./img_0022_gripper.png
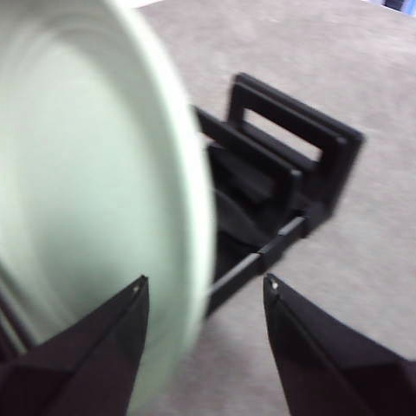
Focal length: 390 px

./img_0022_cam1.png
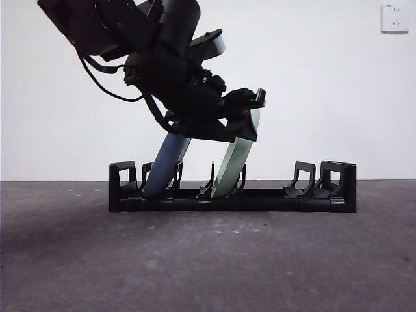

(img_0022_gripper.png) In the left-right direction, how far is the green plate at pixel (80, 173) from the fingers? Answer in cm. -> Probably 5.9cm to the left.
